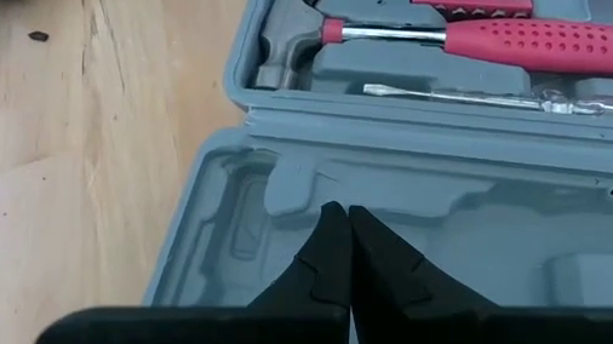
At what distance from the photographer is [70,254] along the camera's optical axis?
0.15m

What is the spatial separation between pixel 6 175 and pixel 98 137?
0.04 metres

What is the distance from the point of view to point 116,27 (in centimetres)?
20.6

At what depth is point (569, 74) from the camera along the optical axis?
157 millimetres

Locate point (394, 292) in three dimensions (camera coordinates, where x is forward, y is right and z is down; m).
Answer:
(0.064, 0.014, 0.020)

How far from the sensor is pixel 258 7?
169 mm

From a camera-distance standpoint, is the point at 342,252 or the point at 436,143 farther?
the point at 436,143

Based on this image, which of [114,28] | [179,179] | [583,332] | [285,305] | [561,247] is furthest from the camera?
[114,28]

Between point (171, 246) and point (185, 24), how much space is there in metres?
0.12

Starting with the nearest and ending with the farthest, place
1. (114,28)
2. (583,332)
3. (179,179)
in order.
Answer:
(583,332), (179,179), (114,28)

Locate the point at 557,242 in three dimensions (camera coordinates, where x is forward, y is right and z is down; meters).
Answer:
(0.124, 0.081, 0.023)

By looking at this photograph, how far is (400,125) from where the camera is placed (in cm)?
13.3

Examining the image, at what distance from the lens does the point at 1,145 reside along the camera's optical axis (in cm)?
18.2

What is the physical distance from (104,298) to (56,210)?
0.05m

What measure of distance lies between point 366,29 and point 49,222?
0.15 m

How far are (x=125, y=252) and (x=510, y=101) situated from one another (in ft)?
0.51

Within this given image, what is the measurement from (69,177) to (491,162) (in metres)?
0.17

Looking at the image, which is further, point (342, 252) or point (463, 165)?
point (463, 165)

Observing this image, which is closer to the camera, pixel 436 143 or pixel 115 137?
pixel 436 143

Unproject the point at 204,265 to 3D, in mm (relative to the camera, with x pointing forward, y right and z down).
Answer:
(139, -36, 33)

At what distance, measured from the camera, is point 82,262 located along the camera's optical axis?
0.15 meters

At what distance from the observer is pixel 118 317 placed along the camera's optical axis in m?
0.04

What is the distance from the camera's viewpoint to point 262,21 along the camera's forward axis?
168mm
